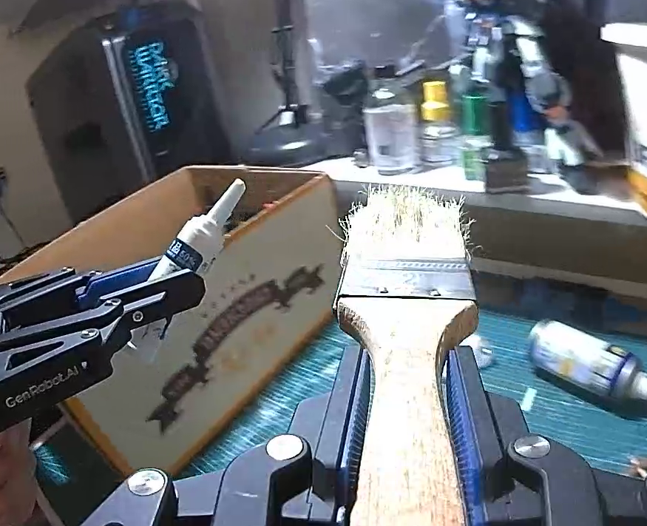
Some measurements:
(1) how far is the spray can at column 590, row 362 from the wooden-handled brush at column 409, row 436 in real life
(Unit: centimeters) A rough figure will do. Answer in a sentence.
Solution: My estimate is 30 centimeters.
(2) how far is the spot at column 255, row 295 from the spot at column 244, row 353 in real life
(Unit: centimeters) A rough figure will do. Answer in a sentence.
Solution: My estimate is 6 centimeters.
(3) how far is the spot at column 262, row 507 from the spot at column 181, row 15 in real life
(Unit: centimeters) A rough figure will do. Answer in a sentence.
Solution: My estimate is 73 centimeters.
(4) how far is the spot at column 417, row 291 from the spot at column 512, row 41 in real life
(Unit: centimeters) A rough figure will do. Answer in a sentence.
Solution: My estimate is 31 centimeters.
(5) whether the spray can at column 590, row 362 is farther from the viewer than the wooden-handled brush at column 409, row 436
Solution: Yes
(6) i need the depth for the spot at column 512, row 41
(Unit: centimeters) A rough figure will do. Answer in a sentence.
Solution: Its depth is about 34 centimeters.
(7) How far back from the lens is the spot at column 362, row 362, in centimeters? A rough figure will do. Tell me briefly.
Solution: Looks like 12 centimeters.
